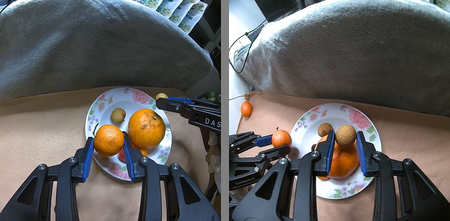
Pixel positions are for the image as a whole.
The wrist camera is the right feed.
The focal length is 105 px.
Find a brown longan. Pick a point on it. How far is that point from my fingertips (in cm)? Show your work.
Where the fingertips would meet: at (345, 136), depth: about 12.9 cm
Brown longan: at (345, 138), depth: about 11.0 cm
Forward = object depth - fingertip depth = 11.0 - 12.9 = -1.9 cm
Right of the fingertips: about 0.0 cm
Down from the fingertips: about -0.4 cm
Straight-line distance = sqrt(forward^2 + right^2 + down^2) = sqrt((-1.9)^2 + 0.0^2 + (-0.4)^2) = 1.9 cm
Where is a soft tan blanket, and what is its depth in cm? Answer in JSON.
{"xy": [420, 144], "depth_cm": 14.2}
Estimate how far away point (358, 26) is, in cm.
6.9
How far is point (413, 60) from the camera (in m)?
0.079
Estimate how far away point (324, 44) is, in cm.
9.6
